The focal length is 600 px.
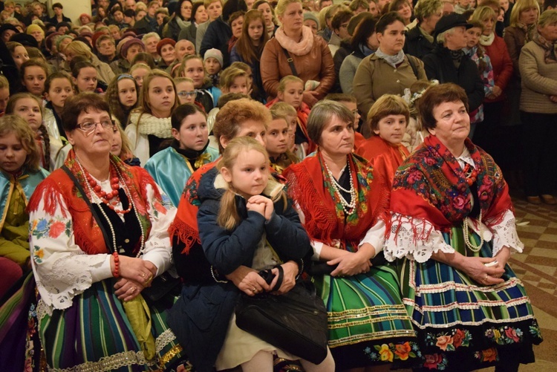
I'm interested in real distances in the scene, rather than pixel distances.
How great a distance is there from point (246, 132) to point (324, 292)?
83 centimetres

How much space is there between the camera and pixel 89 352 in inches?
97.3

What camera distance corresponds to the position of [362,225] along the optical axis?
298 cm

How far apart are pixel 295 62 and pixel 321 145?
2317 mm

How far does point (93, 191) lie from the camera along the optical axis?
2.73 metres

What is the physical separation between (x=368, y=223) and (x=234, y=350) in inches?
38.0

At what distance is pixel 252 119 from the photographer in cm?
288

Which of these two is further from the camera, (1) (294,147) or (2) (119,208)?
(1) (294,147)

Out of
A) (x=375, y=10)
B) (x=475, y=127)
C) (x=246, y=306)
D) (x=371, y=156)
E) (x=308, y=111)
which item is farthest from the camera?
(x=375, y=10)

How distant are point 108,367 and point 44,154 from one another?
6.01 feet

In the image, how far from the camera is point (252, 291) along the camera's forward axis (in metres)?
2.49

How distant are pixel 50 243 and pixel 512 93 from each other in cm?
528

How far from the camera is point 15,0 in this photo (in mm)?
11969

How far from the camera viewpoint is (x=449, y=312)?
2723 mm

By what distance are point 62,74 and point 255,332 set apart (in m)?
3.02

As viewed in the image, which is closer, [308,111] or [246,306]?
[246,306]

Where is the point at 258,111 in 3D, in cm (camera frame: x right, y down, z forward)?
(-10, -36, 291)

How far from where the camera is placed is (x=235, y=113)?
288 centimetres

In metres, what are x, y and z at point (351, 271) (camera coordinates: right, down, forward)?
(0.34, 0.40, 2.83)

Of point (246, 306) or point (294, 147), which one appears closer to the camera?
point (246, 306)

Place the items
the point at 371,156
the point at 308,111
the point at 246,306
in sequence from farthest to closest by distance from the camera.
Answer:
the point at 308,111 → the point at 371,156 → the point at 246,306

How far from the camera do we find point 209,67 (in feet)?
18.9

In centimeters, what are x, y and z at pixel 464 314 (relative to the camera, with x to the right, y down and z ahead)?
(84, 58, 271)
